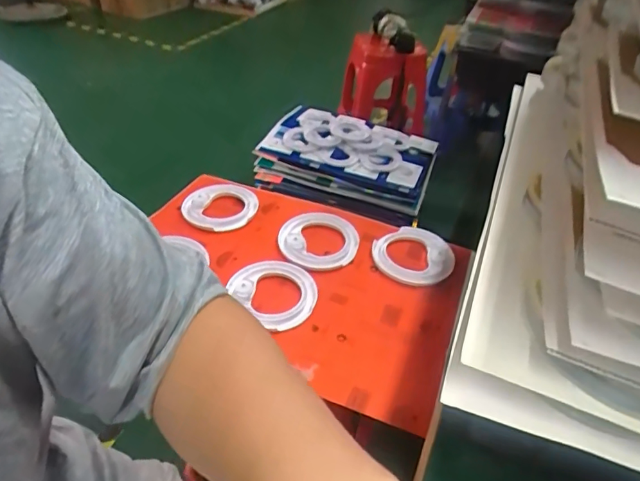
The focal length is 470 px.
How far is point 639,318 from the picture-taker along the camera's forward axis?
0.226 meters

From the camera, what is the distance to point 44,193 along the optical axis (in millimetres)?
222

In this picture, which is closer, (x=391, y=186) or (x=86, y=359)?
(x=86, y=359)

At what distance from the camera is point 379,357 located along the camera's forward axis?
655 millimetres

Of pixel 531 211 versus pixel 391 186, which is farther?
pixel 391 186

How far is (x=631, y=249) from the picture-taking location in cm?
20.8

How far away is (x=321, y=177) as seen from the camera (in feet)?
4.861

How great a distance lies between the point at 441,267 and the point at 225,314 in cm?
53.2

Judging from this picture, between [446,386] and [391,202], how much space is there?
1212 mm

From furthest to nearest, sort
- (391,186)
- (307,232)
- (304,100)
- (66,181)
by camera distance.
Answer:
1. (304,100)
2. (391,186)
3. (307,232)
4. (66,181)

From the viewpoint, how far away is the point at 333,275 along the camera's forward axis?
2.464 ft

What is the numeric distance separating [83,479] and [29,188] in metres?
0.307

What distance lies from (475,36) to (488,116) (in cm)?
120.4

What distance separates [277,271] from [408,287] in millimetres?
205

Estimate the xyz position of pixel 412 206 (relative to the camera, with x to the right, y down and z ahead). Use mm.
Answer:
(289, -105, 1473)

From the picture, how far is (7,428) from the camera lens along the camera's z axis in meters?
0.250

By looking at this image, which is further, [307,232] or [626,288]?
[307,232]

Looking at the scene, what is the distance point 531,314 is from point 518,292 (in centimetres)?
2.7

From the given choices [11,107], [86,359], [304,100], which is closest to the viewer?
[11,107]

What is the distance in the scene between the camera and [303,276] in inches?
28.44

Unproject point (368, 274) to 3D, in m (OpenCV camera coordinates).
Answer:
(0.078, 0.054, 0.760)

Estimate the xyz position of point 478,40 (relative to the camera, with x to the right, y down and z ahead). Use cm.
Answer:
(26.2, -33.0, 78.5)

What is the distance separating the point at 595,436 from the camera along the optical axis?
258 mm
